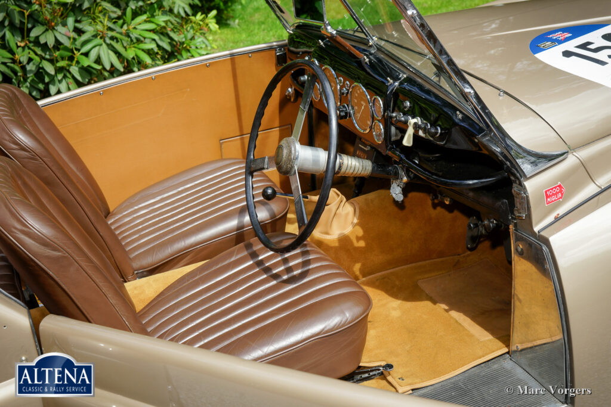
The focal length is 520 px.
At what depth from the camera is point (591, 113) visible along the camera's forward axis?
1.47m

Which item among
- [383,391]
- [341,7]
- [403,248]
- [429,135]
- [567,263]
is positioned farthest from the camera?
[403,248]

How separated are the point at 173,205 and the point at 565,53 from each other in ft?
5.09

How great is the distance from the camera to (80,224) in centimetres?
167

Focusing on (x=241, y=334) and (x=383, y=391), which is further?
(x=241, y=334)

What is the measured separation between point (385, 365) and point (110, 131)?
148cm

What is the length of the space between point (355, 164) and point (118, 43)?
6.21 feet

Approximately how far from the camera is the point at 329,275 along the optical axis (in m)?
1.62

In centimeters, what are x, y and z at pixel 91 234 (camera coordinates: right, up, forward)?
(-69, -10, 168)

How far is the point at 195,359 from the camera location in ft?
3.32

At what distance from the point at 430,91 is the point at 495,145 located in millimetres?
283

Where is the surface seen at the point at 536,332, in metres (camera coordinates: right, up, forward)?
(0.64, -0.36, 1.45)

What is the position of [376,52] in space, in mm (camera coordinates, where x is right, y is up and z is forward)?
(245, 521, 1787)

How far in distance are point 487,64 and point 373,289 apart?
1002mm

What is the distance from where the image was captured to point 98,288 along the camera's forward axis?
1.24 meters

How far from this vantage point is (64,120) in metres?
2.12

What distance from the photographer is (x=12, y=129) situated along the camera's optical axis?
156 centimetres

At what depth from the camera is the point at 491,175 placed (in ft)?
5.12

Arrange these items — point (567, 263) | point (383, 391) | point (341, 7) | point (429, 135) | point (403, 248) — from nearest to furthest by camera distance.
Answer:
point (383, 391), point (567, 263), point (429, 135), point (341, 7), point (403, 248)

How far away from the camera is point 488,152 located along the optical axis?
1402 millimetres

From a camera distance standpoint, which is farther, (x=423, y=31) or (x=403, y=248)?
(x=403, y=248)

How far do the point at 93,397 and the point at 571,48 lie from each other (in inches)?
66.5

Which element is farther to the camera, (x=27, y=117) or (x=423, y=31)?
(x=27, y=117)
